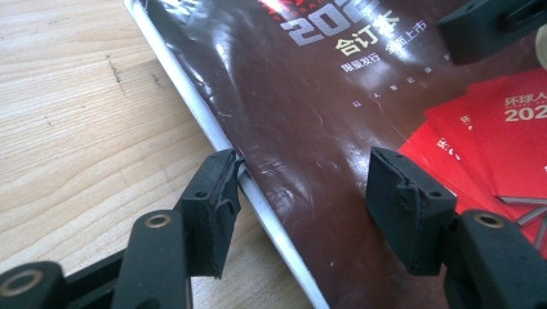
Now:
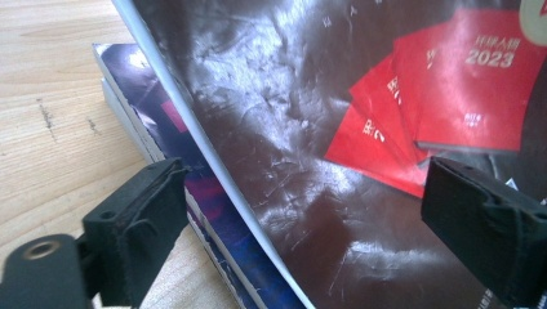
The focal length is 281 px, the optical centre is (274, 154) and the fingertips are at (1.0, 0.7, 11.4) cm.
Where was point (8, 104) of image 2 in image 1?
[82, 61]
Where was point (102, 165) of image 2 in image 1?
[168, 117]
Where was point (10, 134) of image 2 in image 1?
[87, 88]
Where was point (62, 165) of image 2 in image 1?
[132, 117]
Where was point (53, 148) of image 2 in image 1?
[123, 101]
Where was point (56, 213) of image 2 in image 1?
[130, 160]
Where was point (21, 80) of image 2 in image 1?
[91, 38]
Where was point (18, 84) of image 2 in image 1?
[89, 42]
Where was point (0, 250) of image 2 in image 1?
[87, 190]
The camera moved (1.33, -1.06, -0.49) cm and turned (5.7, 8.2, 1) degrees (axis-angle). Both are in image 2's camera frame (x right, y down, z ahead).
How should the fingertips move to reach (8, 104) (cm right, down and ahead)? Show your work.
In image 1: (82, 61)
Lens distortion: small
Without the rotation = (82, 61) rotated by (-5.7, -8.2, -1) degrees = (22, 86)
Parallax in y = 86 - 104 = -18 px
Pixels from centre = 86 - 154 = -68 px
Depth = (focal length * move down - pixels from centre * move ahead) / parallax = (281 * (-1.06) - (-68) * (-0.49)) / (-18) = (-297.86 - 33.32) / (-18) = -331.18 / (-18) = 18.4 cm
Right of the camera: about -17.6 cm
Down from the camera: about -3.3 cm
From the fingertips = (right, down, depth) - fingertips = (-17.6, -3.3, 18.4) - (1.0, 0.7, 11.4) = (-18.6, -4.0, 7.0) cm
Would the fingertips close on that exact spot? no
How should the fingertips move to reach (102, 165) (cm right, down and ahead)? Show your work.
In image 1: (168, 117)
Lens distortion: small
Without the rotation = (168, 117) rotated by (-5.7, -8.2, -1) degrees = (120, 146)
Parallax in y = 146 - 165 = -19 px
Pixels from centre = 146 - 154 = -8 px
Depth = (focal length * move down - pixels from centre * move ahead) / parallax = (281 * (-1.06) - (-8) * (-0.49)) / (-19) = (-297.86 - 3.92) / (-19) = -301.78 / (-19) = 15.9 cm
Right of the camera = (x - centre x) * depth / focal length = (102 - 274) * 15.9 / 281 = -9.7 cm
Down from the camera = (y - centre y) * depth / focal length = (165 - 154) * 15.9 / 281 = 0.6 cm
From the fingertips = (right, down, depth) - fingertips = (-9.7, 0.6, 15.9) - (1.0, 0.7, 11.4) = (-10.7, -0.1, 4.5) cm
Would the fingertips close on that exact spot? no
